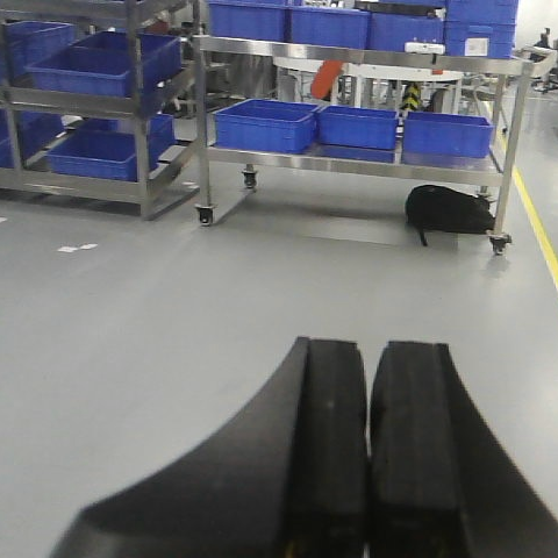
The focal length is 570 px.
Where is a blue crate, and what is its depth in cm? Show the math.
Pixel: (430, 133)
Opposite edges: (405, 131), (491, 138)
Apparent size = √((491 - 405)² + (138 - 131)²) = 86 px
Real size ≈ 43.2 cm
Depth = focal length · real size / apparent size = 570 · 43.2 / 86 = 286.3 cm
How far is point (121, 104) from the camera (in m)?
2.631
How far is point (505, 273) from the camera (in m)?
2.520
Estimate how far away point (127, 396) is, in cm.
157.7
